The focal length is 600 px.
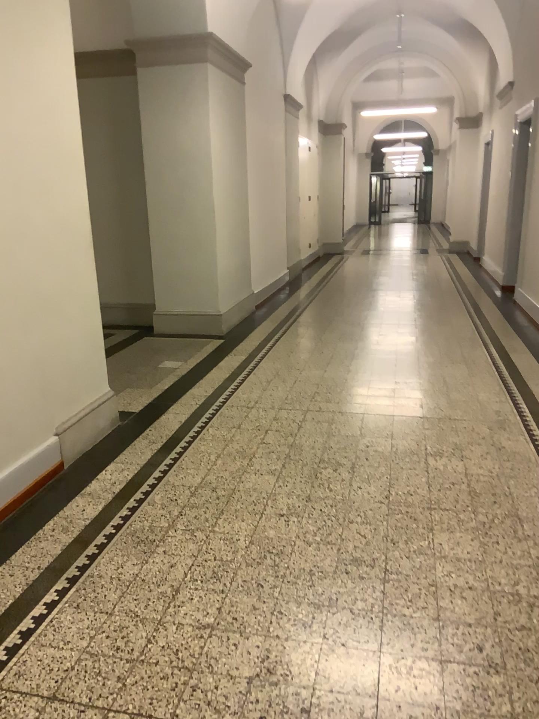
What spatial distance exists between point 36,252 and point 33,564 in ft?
5.24

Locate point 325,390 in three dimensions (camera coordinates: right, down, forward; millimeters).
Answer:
(436, 295, 4535)

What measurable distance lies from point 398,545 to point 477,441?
1.30m

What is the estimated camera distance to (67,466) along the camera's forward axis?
3428 mm

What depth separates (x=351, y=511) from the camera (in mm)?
2898

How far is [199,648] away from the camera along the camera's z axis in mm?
2049

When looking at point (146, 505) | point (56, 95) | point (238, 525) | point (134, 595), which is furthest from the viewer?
point (56, 95)

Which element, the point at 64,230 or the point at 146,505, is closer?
the point at 146,505

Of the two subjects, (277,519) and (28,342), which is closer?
(277,519)

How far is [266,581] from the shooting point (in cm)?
239

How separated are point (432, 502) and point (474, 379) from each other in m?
2.06

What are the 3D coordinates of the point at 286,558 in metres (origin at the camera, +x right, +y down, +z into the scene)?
(0.08, 0.88, 2.54)

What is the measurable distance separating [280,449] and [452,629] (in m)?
1.64

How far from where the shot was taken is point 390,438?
3.72 m

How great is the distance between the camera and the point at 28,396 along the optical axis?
10.4ft

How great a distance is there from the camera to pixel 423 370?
4984 mm

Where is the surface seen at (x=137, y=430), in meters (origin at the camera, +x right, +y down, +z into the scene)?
(-0.86, 0.52, 3.94)

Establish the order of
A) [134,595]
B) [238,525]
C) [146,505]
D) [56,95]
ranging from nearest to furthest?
[134,595], [238,525], [146,505], [56,95]

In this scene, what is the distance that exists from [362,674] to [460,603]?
54cm

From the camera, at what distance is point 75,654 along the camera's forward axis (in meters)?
2.03

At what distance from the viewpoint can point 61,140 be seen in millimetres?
3391

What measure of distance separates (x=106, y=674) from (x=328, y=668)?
2.37 ft

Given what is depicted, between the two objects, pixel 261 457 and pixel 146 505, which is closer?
pixel 146 505
